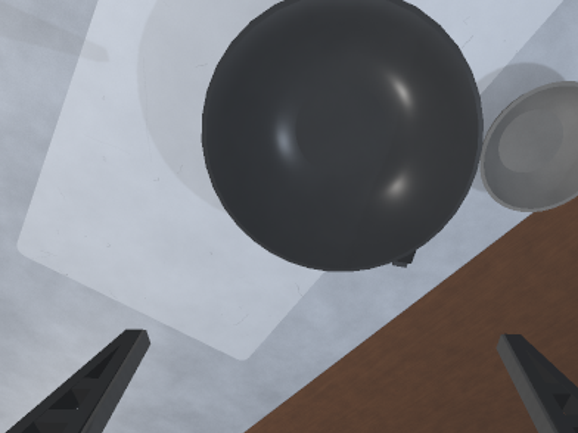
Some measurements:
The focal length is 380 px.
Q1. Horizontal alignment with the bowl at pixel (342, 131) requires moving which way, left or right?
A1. right

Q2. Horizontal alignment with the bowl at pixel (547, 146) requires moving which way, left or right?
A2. right

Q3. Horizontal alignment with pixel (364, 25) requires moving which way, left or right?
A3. right

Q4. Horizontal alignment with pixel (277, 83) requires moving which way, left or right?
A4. left

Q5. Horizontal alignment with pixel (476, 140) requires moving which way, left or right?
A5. right

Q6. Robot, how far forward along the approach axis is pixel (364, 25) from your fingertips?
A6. roughly 19.9 centimetres

